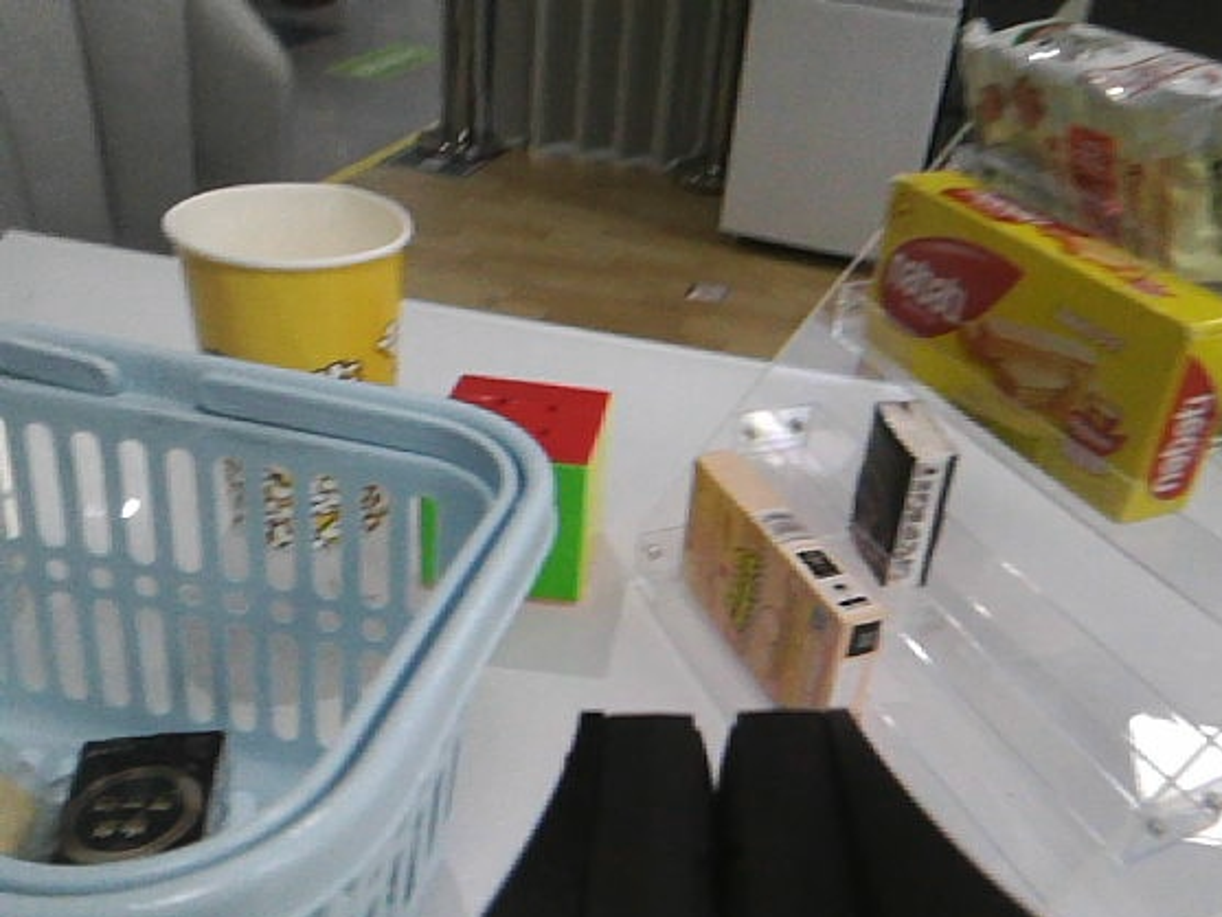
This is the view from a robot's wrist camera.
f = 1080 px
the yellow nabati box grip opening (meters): 0.094
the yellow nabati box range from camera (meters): 0.440
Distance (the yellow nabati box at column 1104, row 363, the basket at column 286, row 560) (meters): 0.336
